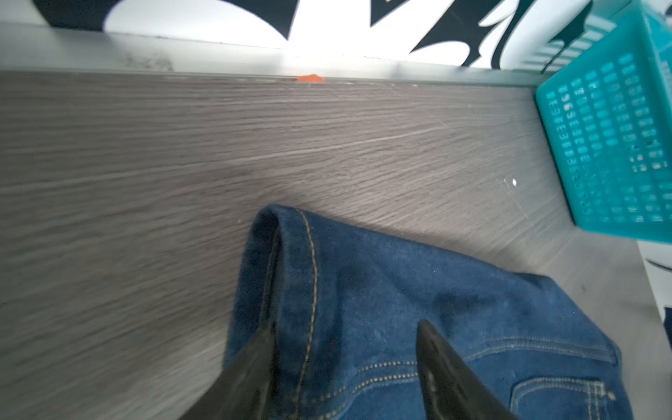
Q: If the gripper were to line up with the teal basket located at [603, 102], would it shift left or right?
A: The teal basket located at [603, 102]? right.
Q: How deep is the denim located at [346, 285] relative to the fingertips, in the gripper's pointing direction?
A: About 2.8 centimeters along the axis.
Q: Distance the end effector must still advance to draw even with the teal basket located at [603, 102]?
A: Approx. 21.8 centimeters.
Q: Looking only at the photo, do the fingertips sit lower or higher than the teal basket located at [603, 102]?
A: The fingertips are lower in the photo.
